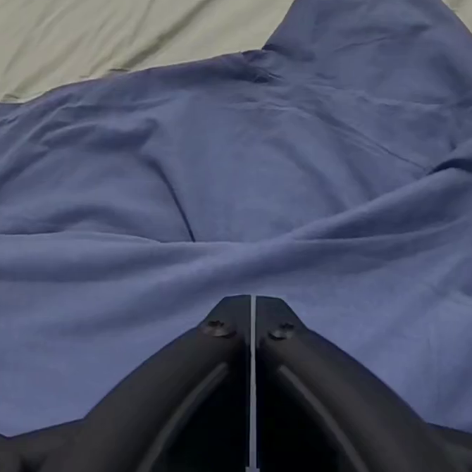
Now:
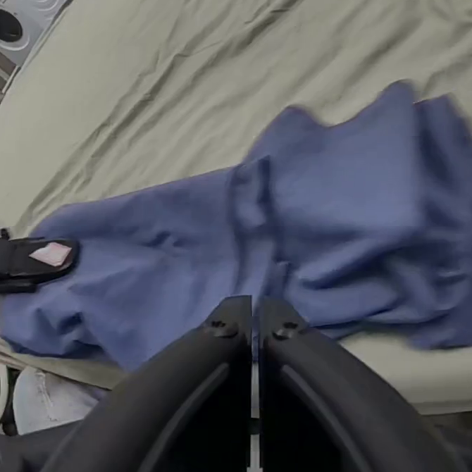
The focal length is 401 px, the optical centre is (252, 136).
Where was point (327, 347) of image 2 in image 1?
on the gripper
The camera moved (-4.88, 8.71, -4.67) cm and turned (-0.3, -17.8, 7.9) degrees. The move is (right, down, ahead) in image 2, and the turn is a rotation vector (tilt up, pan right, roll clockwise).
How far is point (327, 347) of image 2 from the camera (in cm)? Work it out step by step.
In image 1: it moves with the camera, so can't triangulate
Depth ≈ 7.9 cm
